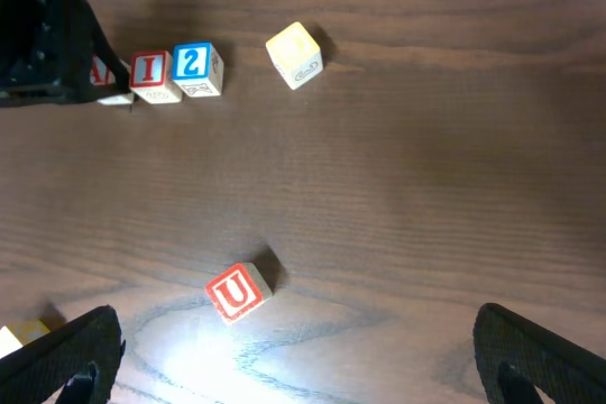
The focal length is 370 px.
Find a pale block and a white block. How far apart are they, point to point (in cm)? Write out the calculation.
Pale block: pixel (19, 334), depth ≈ 26.8 cm
White block: pixel (199, 67), depth ≈ 26.9 cm
Offset in the image plane ≈ 23.9 cm
Depth offset = 26.9 - 26.8 = 0.1 cm
Distance = sqrt(offset in the image plane^2 + depth offset^2) = sqrt(23.9^2 + 0.1^2) = 23.9 cm
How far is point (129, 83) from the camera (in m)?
0.284
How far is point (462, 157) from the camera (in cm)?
25.8
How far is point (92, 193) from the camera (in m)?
0.304
